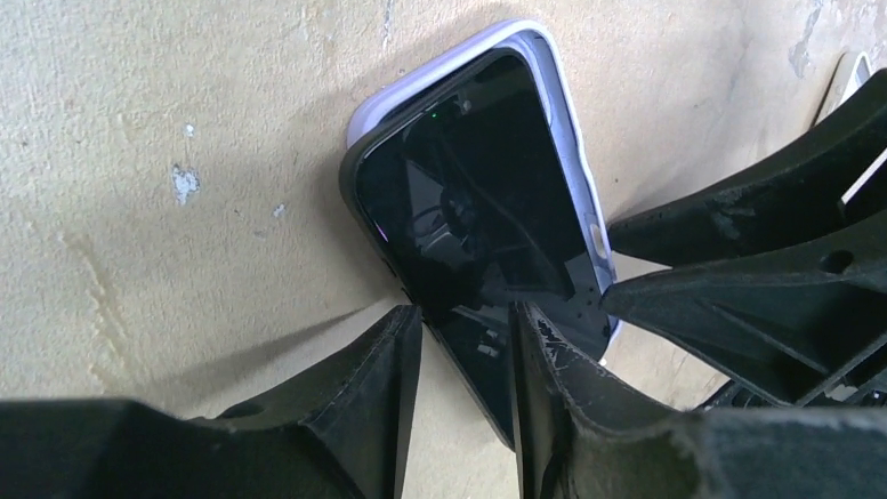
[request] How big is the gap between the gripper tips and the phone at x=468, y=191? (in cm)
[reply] I'd put it at 3.7 cm.
